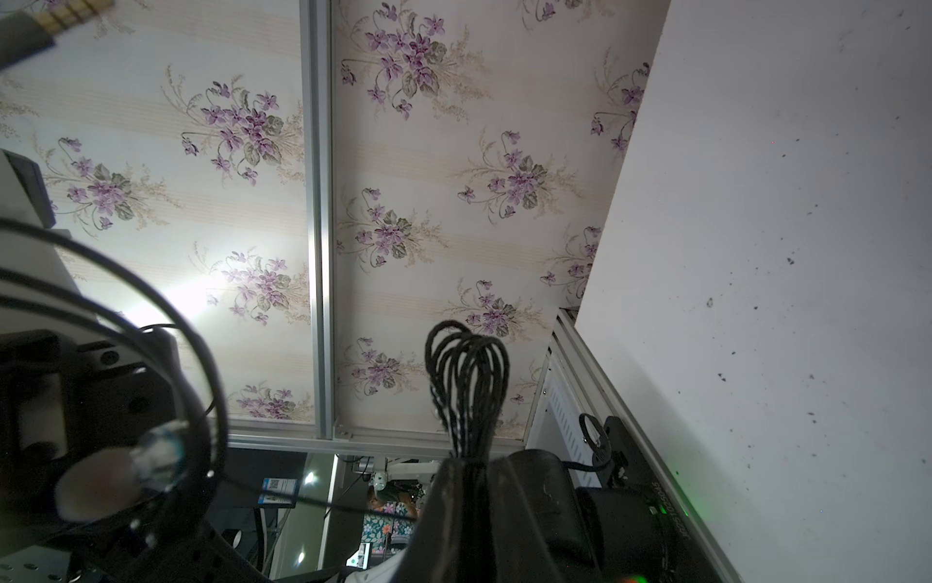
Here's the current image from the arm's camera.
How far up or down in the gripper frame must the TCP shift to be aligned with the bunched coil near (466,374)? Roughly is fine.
Up by 22 millimeters
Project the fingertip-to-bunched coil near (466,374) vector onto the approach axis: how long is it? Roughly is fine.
Approximately 16 millimeters
